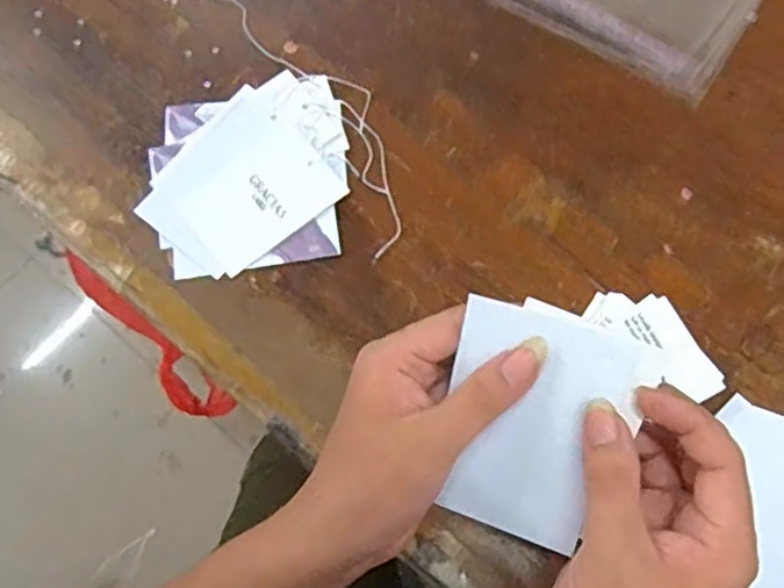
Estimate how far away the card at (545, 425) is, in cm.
30.0
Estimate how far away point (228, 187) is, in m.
0.450
